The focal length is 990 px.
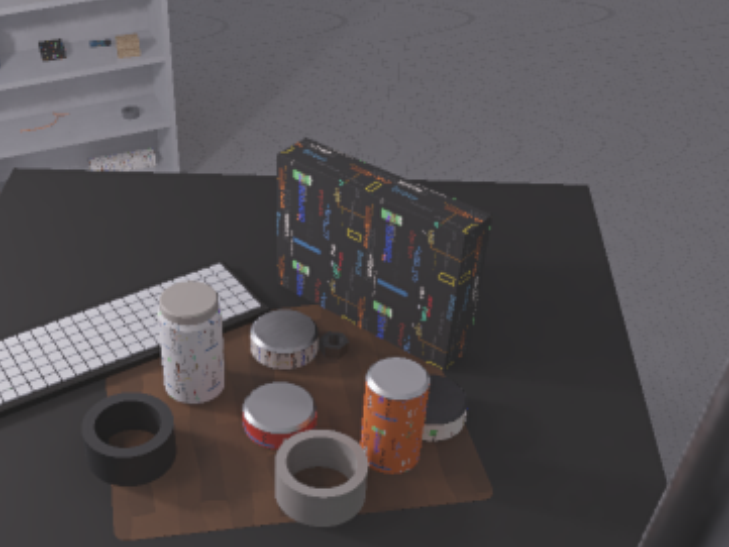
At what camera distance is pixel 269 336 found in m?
1.238

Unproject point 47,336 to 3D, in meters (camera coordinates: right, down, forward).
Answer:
(-0.407, 0.078, 1.242)

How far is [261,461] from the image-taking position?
1.113 m

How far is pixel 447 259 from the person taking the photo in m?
1.170

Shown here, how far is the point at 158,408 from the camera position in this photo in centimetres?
110.3

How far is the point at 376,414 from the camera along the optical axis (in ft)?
3.481

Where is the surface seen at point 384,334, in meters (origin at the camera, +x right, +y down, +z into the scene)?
(0.025, 0.078, 1.293)

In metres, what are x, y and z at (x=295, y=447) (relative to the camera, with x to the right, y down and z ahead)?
(-0.074, 0.189, 1.076)

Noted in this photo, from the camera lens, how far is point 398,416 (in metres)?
1.053

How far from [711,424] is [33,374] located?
798 mm

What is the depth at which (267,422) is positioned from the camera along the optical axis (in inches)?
43.88

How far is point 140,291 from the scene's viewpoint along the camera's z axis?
133.2 cm

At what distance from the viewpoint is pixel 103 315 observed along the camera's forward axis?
1.283 m
